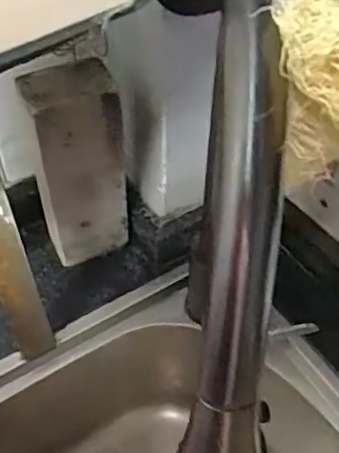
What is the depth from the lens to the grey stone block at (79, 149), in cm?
53.3
